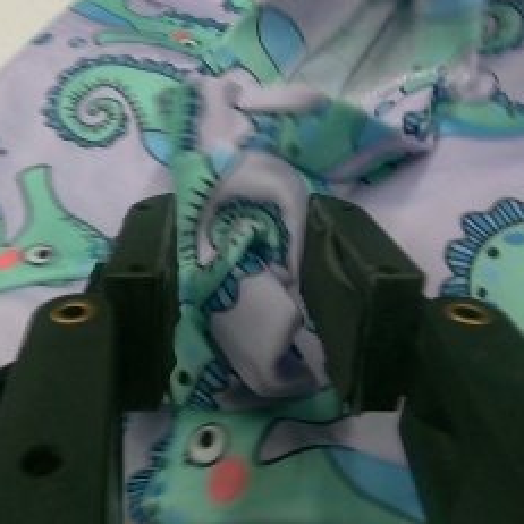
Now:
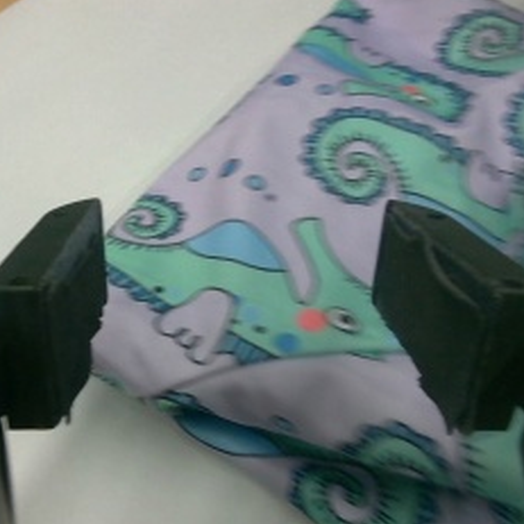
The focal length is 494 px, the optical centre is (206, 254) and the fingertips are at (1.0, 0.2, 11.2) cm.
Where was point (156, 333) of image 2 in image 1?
out of view
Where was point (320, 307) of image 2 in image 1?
[22, 246]
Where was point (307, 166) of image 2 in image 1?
[46, 117]
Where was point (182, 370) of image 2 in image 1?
out of view
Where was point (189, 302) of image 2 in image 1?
out of view
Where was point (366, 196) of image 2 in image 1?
[105, 139]
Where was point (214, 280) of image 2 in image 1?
out of view
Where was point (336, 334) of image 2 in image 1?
[27, 269]
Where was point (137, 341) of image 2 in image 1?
out of view
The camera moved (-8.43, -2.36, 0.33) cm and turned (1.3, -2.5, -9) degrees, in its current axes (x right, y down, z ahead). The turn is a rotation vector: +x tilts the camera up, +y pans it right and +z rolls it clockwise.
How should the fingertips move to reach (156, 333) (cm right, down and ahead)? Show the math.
In image 1: out of view, so can't triangulate
Depth: about 14.9 cm
Right of the camera = (x - centre x) * depth / focal length = (156 - 206) * 14.9 / 494 = -1.5 cm
Down from the camera = (y - centre y) * depth / focal length = (333 - 254) * 14.9 / 494 = 2.4 cm
Offset = (right, down, depth) - fingertips = (-1.5, 2.4, 14.9) - (1.0, 0.2, 11.2) = (-2.5, 2.2, 3.7) cm
Between the fingers? no
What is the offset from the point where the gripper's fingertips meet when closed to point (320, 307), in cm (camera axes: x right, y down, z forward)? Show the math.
In image 1: (22, 246)
Lens distortion: small
Corrected for the turn = (22, 246) rotated by (-1.3, 2.5, 9) degrees = (49, 231)
Parallax in x = 49 - 320 = -271 px
Pixels from centre = 49 - 206 = -157 px
Depth = (focal length * move right - pixels from centre * move ahead) / parallax = (494 * (-8.43) - (-157) * 0.33) / (-271) = (-4164.42 - (-51.81)) / (-271) = -4112.61 / (-271) = 15.2 cm
Right of the camera = (x - centre x) * depth / focal length = (320 - 206) * 15.2 / 494 = 3.5 cm
Down from the camera = (y - centre y) * depth / focal length = (307 - 254) * 15.2 / 494 = 1.6 cm
Offset = (right, down, depth) - fingertips = (3.5, 1.6, 15.2) - (1.0, 0.2, 11.2) = (2.5, 1.4, 4.0) cm
Between the fingers? no
